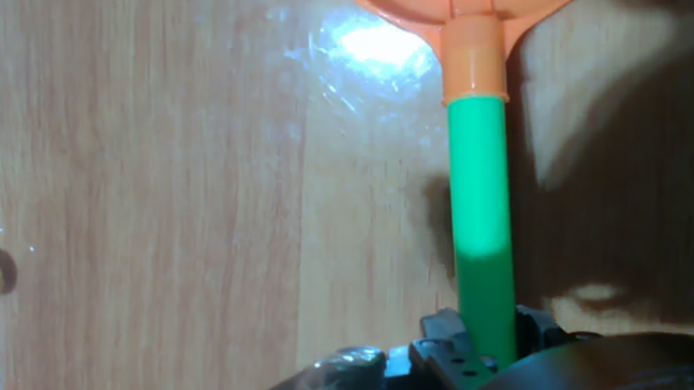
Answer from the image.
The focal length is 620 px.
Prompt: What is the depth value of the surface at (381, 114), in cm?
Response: Estimated at 26.4 cm.

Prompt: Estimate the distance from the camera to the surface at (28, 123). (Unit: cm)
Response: Close to 30.3 cm.

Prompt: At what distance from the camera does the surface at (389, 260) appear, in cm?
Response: 28.1 cm, roughly.

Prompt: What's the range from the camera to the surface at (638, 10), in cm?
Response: 23.2 cm or so.

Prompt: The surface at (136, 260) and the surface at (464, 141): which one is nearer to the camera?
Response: The surface at (464, 141) is the nearer one.

